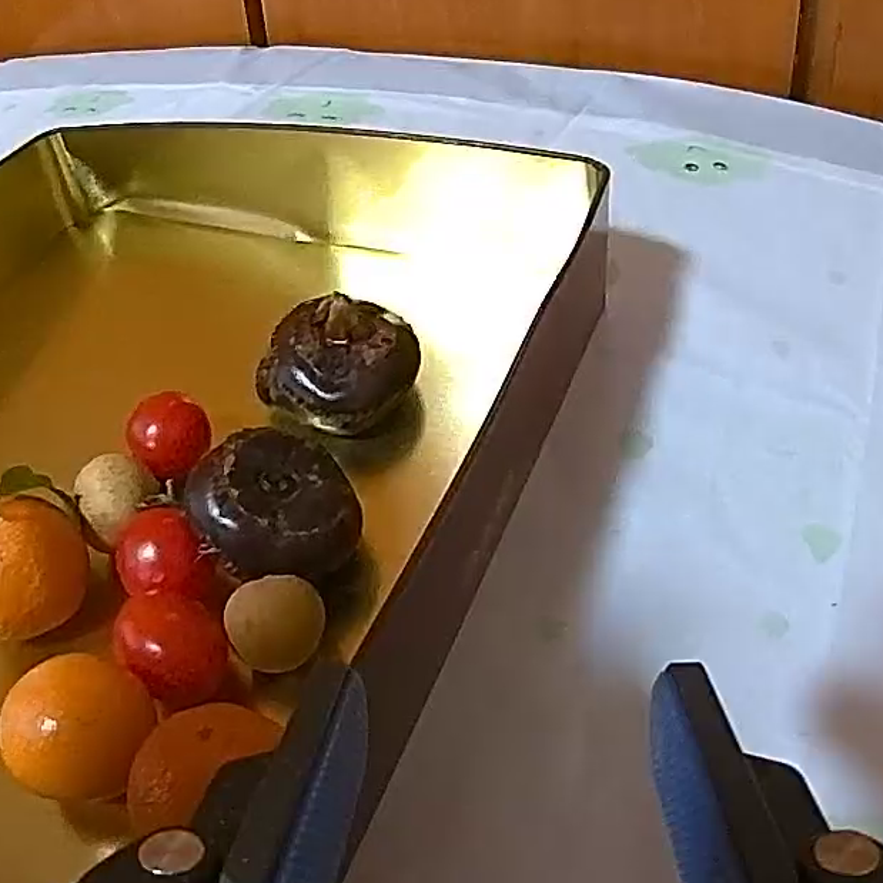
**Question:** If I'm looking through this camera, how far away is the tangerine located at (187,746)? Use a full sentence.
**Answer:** Measured from the camera, the tangerine located at (187,746) is 162 mm away.

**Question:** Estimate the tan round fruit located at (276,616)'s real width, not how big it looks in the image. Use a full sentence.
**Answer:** The physical width of the tan round fruit located at (276,616) comes out to 24 mm.

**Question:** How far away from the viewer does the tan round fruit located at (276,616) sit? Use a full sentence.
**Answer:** The camera sees the tan round fruit located at (276,616) at a depth of 200 mm.

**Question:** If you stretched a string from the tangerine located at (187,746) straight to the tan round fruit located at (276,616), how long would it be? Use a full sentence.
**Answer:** The real-world distance between the tangerine located at (187,746) and the tan round fruit located at (276,616) is approximately 45 mm.

